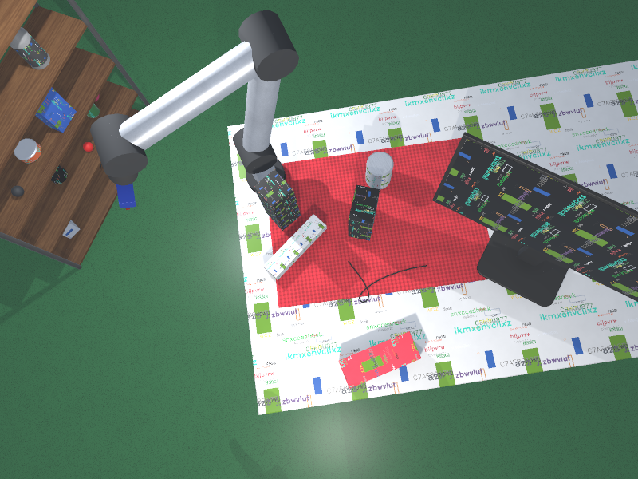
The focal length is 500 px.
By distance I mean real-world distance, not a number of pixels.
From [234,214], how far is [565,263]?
1.383m

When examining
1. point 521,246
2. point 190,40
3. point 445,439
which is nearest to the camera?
point 521,246

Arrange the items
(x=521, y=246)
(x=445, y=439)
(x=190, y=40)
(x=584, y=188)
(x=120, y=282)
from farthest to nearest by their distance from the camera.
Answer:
(x=190, y=40) > (x=120, y=282) > (x=445, y=439) > (x=521, y=246) > (x=584, y=188)

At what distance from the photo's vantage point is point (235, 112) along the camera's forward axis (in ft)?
7.666

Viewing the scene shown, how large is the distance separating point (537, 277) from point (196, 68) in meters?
1.821

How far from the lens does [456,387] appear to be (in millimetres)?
1964

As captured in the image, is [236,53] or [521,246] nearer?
[236,53]

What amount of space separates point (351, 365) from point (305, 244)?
1.158ft

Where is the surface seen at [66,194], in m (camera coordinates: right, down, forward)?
(-1.014, -0.181, 2.024)

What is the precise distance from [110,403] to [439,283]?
4.688 feet

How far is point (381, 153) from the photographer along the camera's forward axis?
54.86 inches

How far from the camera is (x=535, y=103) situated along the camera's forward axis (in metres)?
1.528

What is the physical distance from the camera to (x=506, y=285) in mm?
1379

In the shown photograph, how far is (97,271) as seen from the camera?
217.1 centimetres

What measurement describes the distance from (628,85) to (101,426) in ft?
7.278

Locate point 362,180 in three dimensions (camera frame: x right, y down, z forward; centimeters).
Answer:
(12.9, -17.6, 149.4)

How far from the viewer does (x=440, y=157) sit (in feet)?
4.916

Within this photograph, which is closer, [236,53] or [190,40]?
[236,53]

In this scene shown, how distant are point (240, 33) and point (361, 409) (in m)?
1.484

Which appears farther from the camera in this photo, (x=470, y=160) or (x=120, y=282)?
(x=120, y=282)

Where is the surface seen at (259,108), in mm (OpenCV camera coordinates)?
(-131, -287, 1109)

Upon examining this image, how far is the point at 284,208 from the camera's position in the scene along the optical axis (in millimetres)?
1333

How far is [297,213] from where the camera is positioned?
1441mm
